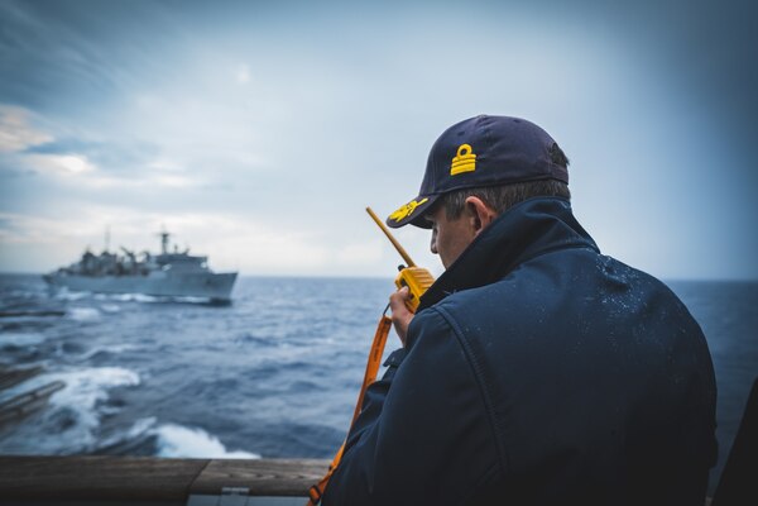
In terms of depth, which comes first from the camera: the yellow handheld radio at 408,272 or the spot at pixel 586,424?
(1) the yellow handheld radio at 408,272 (2) the spot at pixel 586,424
2
Which is closest to the camera between the spot at pixel 577,392 and the jacket collar?
(1) the jacket collar (2) the spot at pixel 577,392
2
What's the z-distance of the spot at pixel 415,370 from the camera?
(1) 255 mm (2) 81 mm (3) 144 mm (4) 453 mm
4
Looking at this photo, what's the depth of the navy blue baseball cap?
(1) 555 mm (2) 777 mm (3) 397 mm
1
